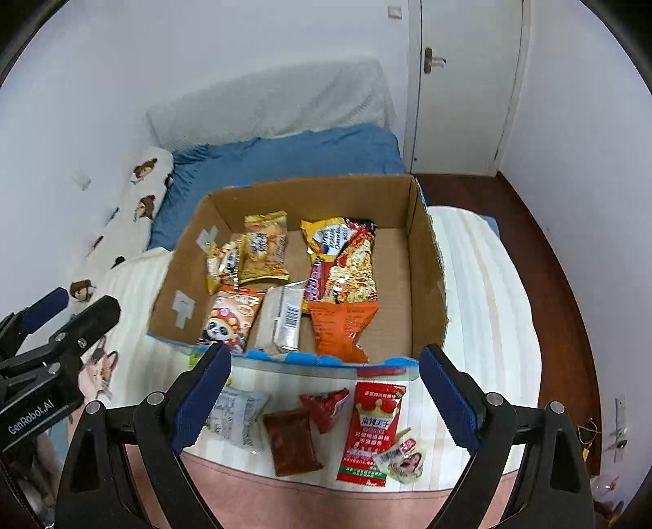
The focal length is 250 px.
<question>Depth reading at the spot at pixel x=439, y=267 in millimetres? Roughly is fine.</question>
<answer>268 millimeters</answer>
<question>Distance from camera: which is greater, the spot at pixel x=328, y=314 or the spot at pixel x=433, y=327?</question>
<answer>the spot at pixel x=328, y=314</answer>
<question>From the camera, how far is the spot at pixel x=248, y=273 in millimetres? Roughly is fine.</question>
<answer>410 millimeters</answer>
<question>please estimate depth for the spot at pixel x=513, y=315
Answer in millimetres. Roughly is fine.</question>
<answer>316 millimeters</answer>
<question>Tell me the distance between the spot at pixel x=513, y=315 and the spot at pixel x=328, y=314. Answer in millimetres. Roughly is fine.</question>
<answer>297 millimeters</answer>
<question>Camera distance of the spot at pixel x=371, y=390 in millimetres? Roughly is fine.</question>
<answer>307 millimeters</answer>
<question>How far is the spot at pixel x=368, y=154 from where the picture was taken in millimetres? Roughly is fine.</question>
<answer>1319 millimeters</answer>
